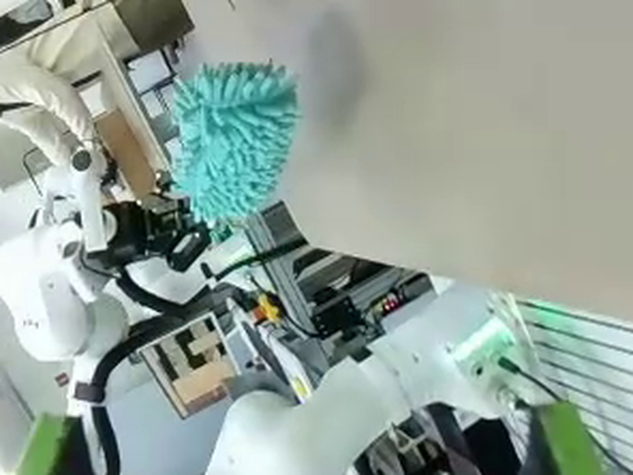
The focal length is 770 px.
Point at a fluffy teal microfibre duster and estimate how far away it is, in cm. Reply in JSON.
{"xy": [238, 108], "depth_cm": 68.0}
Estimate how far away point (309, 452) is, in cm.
91.8
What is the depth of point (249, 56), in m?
0.940
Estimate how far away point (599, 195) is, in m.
0.435
